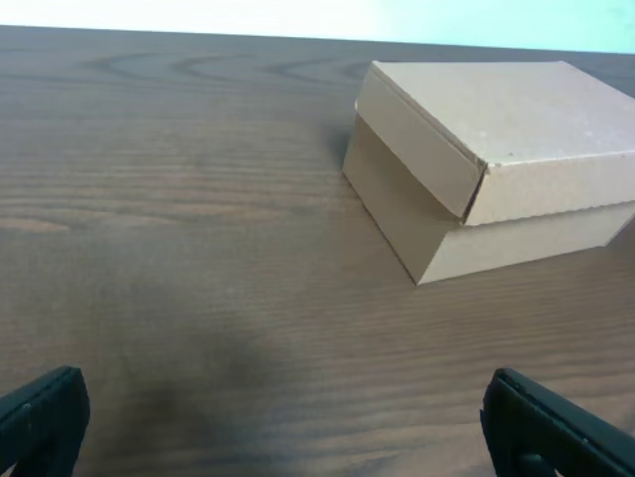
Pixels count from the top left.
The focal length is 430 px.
### What's the remaining forward stroke to the lid? (Unit: centimeters) Format: JSON
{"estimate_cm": 17.8}

### Is the lid found on the right side of the jaws from the camera's view? Format: JSON
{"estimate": true}

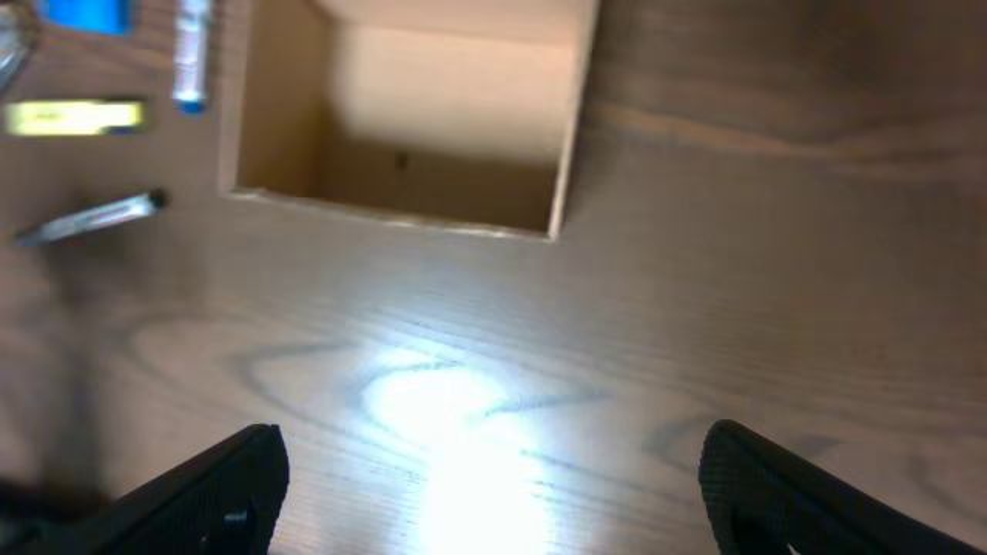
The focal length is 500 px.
### What's the remaining forward stroke to the white marker @ <193, 54>? (Unit: centimeters) Format: JSON
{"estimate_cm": 32.9}

### Is the white marker @ <193, 54> found on the right side of the jaws from the camera's view? Format: JSON
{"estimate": false}

